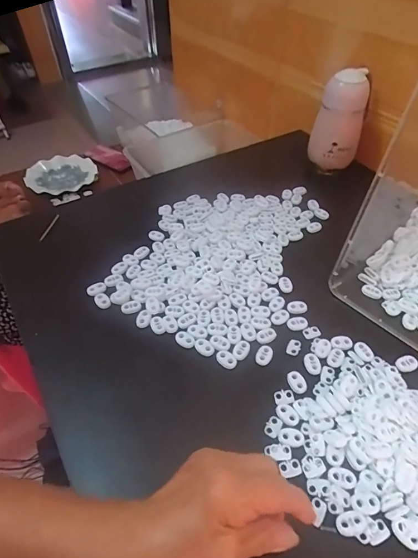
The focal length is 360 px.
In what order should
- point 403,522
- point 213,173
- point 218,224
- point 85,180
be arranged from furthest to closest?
point 85,180, point 213,173, point 218,224, point 403,522

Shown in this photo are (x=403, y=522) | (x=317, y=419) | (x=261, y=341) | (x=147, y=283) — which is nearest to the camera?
(x=403, y=522)

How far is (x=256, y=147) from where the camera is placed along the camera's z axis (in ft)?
2.30

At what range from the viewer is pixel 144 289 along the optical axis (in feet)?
1.41

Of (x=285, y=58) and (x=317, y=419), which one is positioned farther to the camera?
(x=285, y=58)

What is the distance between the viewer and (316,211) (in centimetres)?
53.9

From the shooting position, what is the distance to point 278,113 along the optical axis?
85.6 centimetres

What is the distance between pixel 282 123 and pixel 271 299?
627 millimetres

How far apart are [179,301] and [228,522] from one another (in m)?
0.24

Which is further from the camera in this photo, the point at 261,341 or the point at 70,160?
the point at 70,160

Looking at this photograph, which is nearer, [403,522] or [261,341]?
[403,522]

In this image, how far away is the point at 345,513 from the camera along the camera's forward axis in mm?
278

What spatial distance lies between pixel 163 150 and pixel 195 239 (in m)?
0.60

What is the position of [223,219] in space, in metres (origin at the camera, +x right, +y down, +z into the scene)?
(0.021, -0.085, 0.513)

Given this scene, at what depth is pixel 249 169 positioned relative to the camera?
72.0 centimetres

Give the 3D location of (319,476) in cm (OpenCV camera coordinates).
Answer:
(9.1, 16.4, 29.7)

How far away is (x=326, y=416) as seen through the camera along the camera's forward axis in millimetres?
325

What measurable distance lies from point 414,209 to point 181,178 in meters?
0.39

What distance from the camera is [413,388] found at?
349 mm

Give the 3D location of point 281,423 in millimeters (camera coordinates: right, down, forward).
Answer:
(66, 131, 327)

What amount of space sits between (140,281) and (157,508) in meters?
0.26

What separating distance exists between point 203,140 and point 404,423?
0.88m

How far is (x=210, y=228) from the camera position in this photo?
503mm
